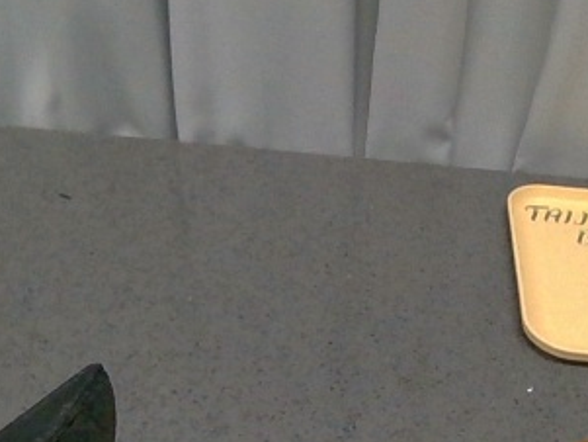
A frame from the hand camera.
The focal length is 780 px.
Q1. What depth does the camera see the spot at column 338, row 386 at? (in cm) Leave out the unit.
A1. 49.6

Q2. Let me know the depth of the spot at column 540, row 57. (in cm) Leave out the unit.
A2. 68.6

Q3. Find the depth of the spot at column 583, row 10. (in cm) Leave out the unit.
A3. 64.0

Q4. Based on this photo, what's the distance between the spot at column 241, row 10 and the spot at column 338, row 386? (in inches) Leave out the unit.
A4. 14.7

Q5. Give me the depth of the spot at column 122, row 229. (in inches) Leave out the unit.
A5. 25.8

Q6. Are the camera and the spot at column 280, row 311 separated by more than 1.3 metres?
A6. no

